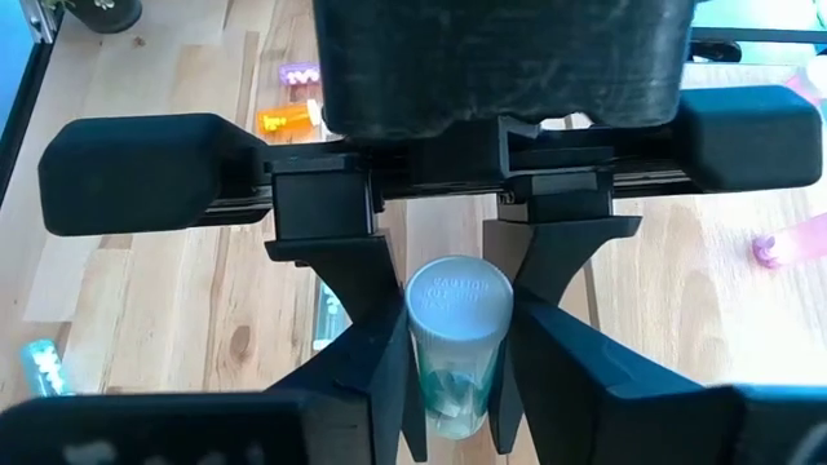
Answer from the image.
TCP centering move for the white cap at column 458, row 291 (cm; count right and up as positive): (-0.2, 0.9)
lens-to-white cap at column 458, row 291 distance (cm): 9.8
